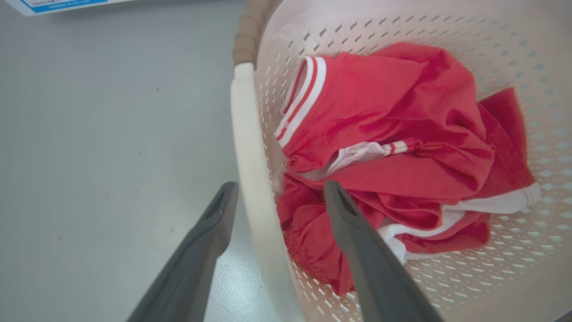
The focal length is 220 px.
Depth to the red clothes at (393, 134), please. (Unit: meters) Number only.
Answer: 0.201
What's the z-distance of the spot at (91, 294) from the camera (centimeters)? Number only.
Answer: 22.4
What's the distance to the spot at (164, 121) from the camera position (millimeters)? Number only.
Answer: 256
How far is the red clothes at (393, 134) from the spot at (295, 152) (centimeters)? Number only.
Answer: 9.2
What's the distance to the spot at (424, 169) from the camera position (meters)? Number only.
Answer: 0.191
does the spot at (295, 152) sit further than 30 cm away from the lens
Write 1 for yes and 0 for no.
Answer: 0
